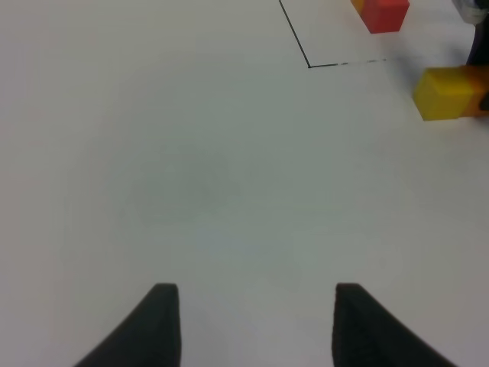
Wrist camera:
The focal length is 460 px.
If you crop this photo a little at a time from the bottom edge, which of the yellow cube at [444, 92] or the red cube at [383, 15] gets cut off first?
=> the yellow cube
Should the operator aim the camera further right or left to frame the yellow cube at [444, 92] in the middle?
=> right
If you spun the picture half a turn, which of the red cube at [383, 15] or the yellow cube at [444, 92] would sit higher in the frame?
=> the yellow cube
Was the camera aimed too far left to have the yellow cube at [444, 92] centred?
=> yes
